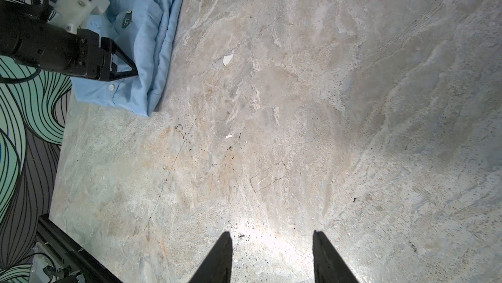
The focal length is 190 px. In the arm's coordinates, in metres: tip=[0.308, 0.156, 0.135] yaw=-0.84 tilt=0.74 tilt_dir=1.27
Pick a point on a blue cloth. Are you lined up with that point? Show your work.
Blue cloth: pixel (145, 38)
Spot straight below the gripper: (317, 198)
Error right in the picture ≈ -0.287 m
Error up in the picture ≈ 0.246 m
Picture right, in the arm's axes = (cos(yaw), sin(yaw)) = (cos(-0.84), sin(-0.84)) = (0.667, -0.745)
Picture up, in the arm's axes = (-sin(yaw), cos(yaw)) = (0.745, 0.667)
Move = error right × picture right + error up × picture up = -0.287 × (0.667, -0.745) + 0.246 × (0.745, 0.667) = (-0.008, 0.378) m
New position = tip + move = (0.308, 0.156) + (-0.008, 0.378) = (0.300, 0.534) m
Distance to move = √((-0.008)² + 0.378²) = 0.378 m
Lined up (within 0.02 m)? 0.378 ≥ 0.02, so no
